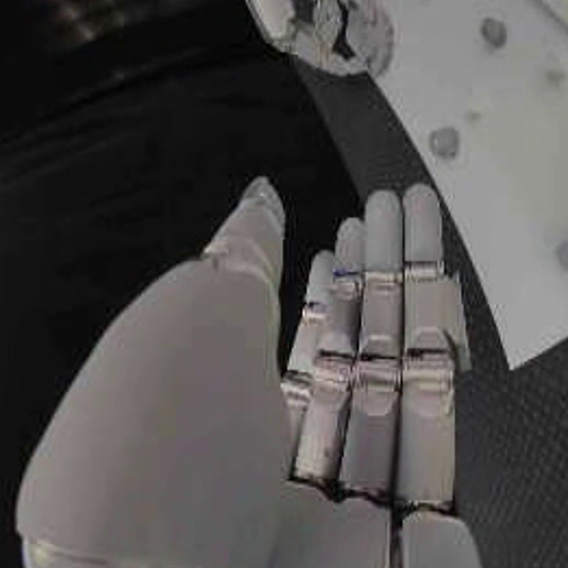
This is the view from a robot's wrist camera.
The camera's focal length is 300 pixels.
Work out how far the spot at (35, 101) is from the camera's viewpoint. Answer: 120.7 cm
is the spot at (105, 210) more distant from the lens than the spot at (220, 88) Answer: no
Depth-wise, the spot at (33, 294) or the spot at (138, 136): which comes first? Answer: the spot at (33, 294)
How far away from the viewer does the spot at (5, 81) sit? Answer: 103.1 cm
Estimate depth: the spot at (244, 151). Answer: 119.8 cm
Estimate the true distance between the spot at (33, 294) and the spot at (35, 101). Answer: 118.7 cm
